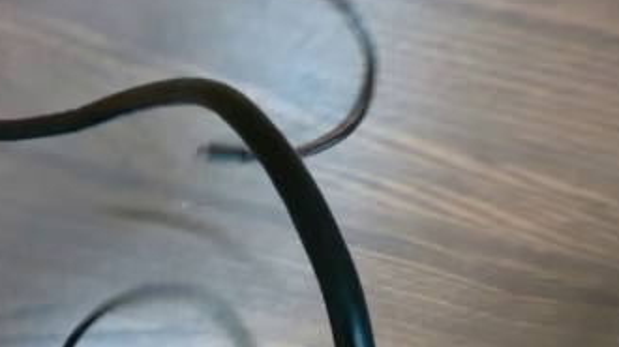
Q: Estimate the distance between the camera and the surface at 269,36. No need to be exact.
A: 390 mm
Q: Estimate the distance between the camera and the surface at 79,344. No need to be exact.
A: 393 mm
Q: Estimate the distance between the camera and the surface at 15,197. No need to be exact.
A: 376 mm
